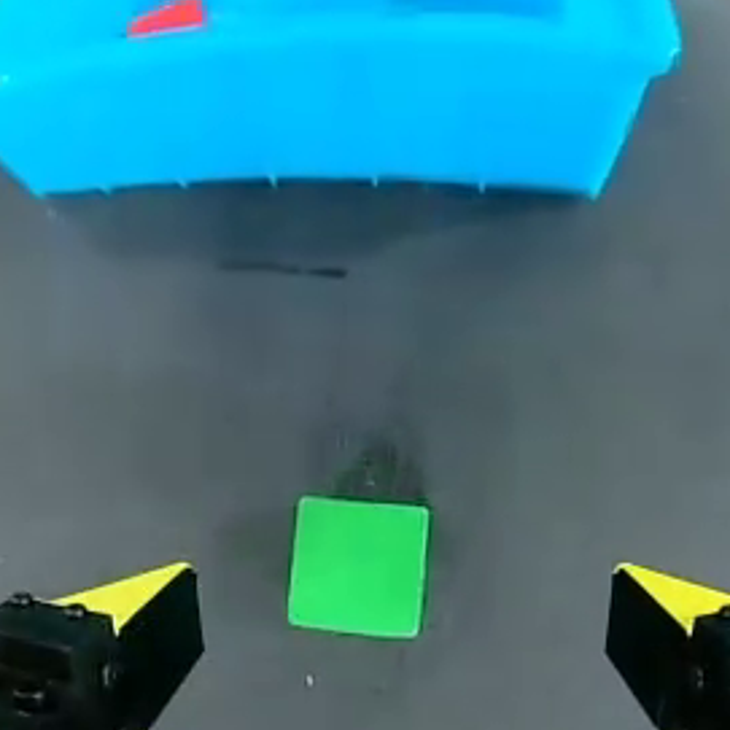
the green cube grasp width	1.1 inches.
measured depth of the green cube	4.6 inches.
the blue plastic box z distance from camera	7.8 inches.
